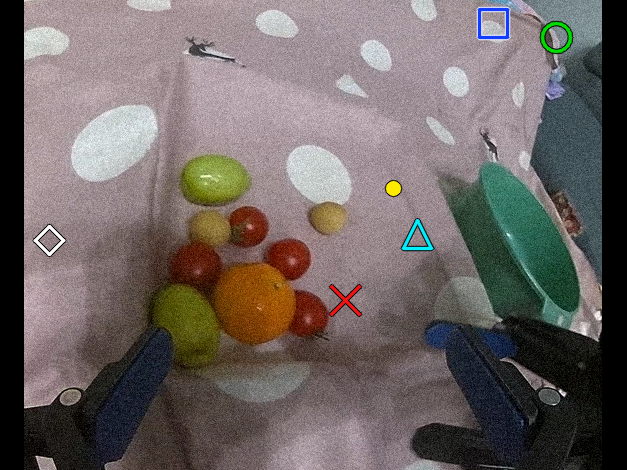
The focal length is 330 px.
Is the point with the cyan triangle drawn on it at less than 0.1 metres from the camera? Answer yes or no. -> No.
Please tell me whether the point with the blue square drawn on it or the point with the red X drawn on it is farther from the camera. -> The point with the blue square drawn on it.
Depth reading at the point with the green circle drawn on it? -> Roughly 0.561 metres.
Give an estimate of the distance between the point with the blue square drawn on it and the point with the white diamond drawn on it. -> Roughly 0.889 metres.
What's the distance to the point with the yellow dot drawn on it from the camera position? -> Roughly 0.328 metres.
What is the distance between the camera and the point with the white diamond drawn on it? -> Roughly 0.141 metres.
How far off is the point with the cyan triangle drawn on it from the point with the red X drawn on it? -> Roughly 0.109 metres.
